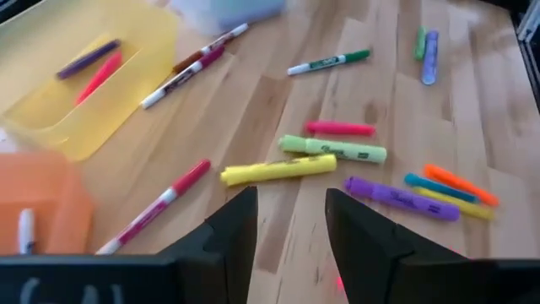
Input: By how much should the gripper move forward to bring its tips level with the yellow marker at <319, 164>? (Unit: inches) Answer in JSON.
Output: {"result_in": 7}
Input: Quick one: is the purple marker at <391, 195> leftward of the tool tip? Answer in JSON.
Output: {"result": false}
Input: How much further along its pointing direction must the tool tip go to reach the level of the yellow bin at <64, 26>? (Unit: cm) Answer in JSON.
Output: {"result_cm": 24}
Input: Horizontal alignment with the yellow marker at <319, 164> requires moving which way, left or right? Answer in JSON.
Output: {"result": "right"}
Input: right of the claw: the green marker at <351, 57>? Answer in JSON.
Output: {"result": true}
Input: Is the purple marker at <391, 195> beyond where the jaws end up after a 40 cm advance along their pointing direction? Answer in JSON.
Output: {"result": false}
